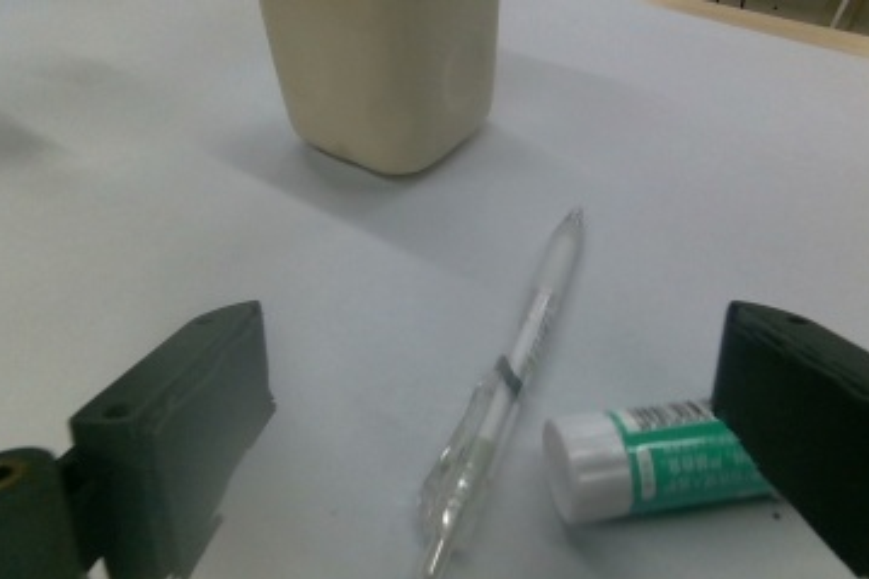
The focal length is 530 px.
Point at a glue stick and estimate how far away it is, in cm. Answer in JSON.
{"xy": [640, 461], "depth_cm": 12.1}
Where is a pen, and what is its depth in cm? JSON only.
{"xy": [458, 478], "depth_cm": 13.9}
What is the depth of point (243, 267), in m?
0.200
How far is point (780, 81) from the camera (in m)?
0.298
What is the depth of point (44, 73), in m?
0.319
